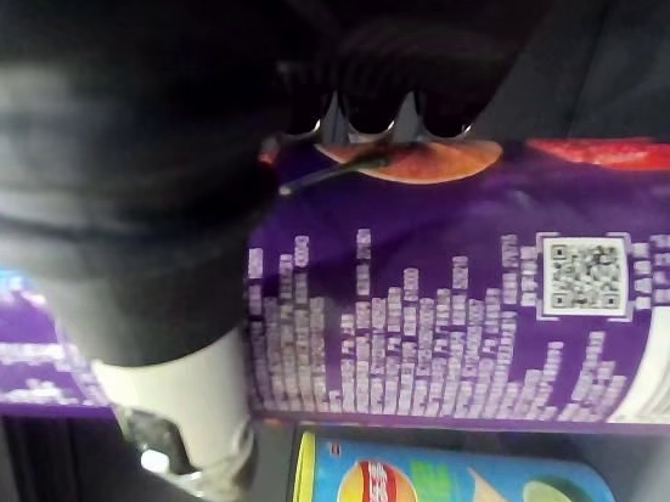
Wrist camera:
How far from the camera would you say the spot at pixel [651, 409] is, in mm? Depth: 85 mm.
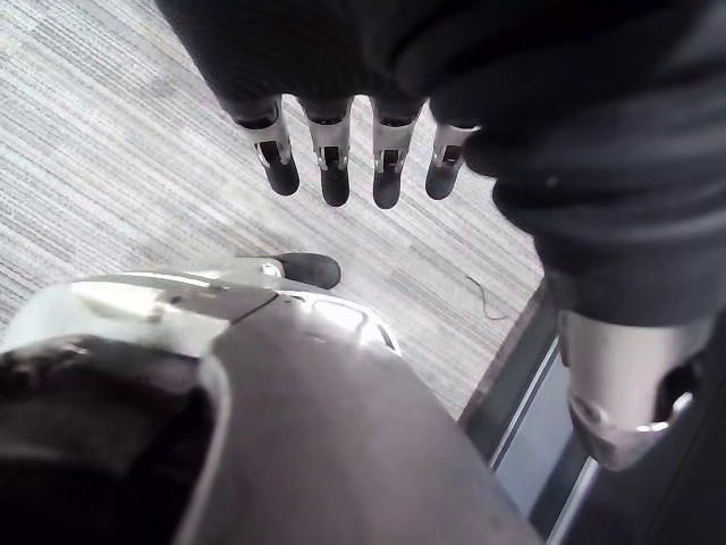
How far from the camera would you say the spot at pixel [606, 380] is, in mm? Depth: 79 mm.
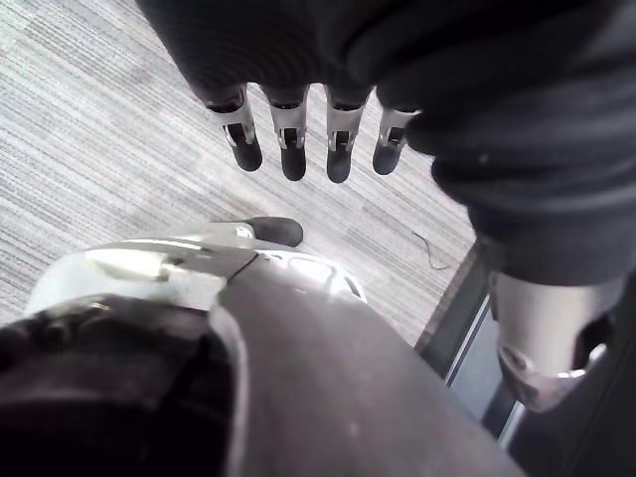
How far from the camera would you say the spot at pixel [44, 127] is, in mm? Depth: 477 mm.
